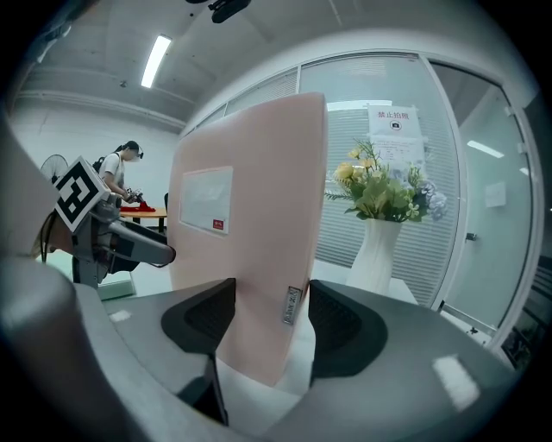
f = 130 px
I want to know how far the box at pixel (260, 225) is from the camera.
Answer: About 9.0 centimeters
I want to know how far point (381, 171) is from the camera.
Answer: About 17.1 centimeters
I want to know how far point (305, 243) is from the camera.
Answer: About 7.5 centimeters
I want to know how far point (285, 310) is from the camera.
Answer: About 8.1 centimeters
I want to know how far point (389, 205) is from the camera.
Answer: About 17.9 centimeters
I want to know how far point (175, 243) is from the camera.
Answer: About 13.3 centimeters
